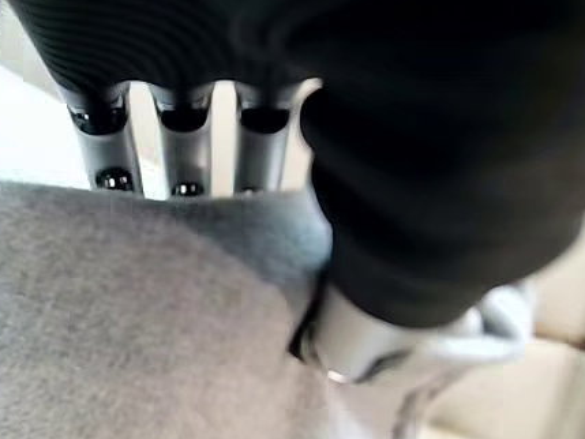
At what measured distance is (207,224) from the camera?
108 millimetres

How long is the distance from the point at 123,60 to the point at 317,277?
0.208ft

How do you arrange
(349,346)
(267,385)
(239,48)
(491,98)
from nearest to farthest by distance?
(491,98), (239,48), (349,346), (267,385)

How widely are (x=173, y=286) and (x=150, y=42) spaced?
67mm

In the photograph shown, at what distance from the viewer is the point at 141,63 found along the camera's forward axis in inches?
3.40

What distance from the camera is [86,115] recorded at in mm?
112

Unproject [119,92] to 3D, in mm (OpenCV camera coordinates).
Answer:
(-43, -31, 107)

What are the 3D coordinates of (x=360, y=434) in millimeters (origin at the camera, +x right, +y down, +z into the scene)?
(18, 56, 107)

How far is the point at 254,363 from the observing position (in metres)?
0.13

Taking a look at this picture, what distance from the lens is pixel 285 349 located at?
4.41 inches

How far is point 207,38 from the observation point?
0.08m

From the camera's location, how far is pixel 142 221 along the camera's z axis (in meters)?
0.10

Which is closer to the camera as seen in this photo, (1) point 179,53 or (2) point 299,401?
(1) point 179,53

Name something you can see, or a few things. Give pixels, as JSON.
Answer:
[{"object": "cushion", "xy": [10, 381]}]

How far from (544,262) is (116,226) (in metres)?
0.09

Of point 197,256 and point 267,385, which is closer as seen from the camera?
point 197,256

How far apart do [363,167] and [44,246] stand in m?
0.07

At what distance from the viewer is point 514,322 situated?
0.380ft
